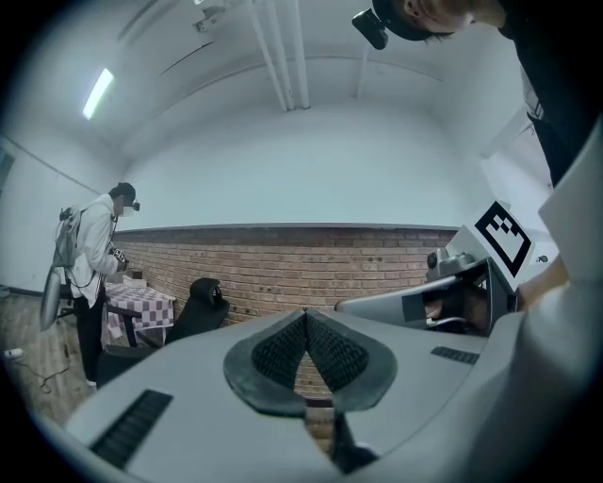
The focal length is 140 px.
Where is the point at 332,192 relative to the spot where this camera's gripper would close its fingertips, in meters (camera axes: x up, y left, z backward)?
(0.377, -0.192, -0.844)

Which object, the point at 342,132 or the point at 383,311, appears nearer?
the point at 383,311

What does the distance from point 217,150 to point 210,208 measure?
2.293 feet

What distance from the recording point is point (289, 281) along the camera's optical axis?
977mm

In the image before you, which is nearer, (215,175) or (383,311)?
(383,311)

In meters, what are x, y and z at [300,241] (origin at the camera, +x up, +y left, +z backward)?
(-0.012, 0.025, -1.038)

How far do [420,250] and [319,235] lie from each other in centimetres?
80.2

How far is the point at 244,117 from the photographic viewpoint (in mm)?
1301

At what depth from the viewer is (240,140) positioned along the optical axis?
1196 mm

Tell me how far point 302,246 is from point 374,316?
0.929 m

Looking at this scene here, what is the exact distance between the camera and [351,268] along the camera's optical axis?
95.3cm

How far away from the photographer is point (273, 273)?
39.47 inches

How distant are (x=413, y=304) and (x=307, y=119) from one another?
64.90 inches

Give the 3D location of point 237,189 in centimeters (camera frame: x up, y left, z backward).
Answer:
(40.4, 52.7, -105.1)

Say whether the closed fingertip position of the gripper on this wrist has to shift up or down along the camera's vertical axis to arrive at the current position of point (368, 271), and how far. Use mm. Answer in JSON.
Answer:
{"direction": "down", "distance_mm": 170}

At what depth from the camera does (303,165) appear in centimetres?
103.2

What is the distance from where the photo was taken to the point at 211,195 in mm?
1074

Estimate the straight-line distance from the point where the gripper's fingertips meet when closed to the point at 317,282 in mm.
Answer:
885

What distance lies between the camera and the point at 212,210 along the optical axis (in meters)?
1.036

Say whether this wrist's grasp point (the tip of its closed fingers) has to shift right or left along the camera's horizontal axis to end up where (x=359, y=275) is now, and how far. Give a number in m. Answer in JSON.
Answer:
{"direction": "right", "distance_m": 0.381}

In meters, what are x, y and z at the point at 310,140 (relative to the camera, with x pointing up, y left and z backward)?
(0.865, -0.061, -1.092)

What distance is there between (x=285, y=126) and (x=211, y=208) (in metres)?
1.030

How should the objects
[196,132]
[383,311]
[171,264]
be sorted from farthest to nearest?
[196,132] → [171,264] → [383,311]

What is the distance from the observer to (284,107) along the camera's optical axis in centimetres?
118.6

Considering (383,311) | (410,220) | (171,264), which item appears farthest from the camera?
(171,264)

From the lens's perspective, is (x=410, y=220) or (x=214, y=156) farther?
(x=214, y=156)

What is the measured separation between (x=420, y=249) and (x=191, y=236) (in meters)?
1.996
